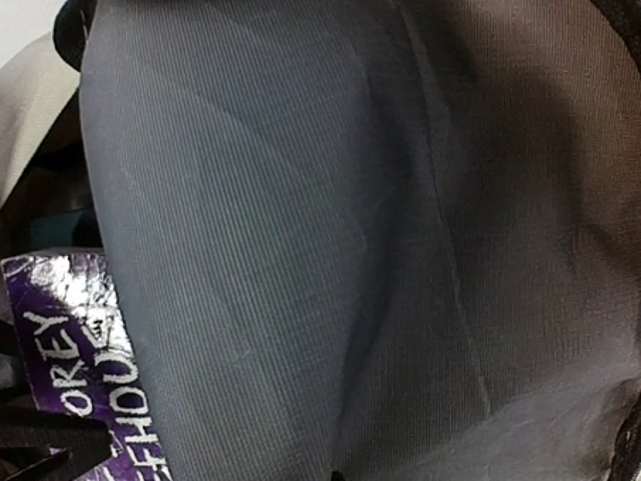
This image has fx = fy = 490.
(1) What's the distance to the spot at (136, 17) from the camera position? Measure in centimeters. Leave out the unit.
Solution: 7.7
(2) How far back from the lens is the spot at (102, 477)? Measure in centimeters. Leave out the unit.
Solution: 15.5
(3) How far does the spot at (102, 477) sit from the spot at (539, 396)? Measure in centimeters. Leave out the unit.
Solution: 15.7
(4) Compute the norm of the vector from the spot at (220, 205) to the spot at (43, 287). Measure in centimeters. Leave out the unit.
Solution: 9.8
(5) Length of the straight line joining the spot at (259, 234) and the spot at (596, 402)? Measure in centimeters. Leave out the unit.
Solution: 13.9
